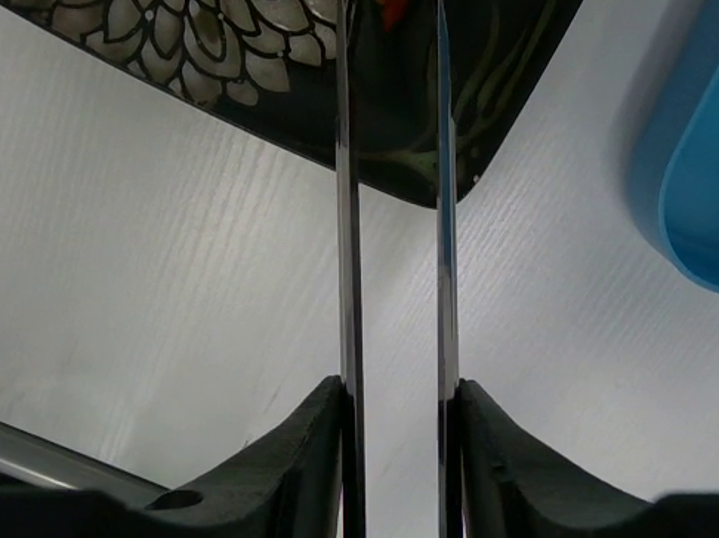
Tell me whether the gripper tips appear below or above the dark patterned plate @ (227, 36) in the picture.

Below

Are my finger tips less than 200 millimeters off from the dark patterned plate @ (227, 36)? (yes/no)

Yes

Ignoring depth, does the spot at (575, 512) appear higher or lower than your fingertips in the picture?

Lower

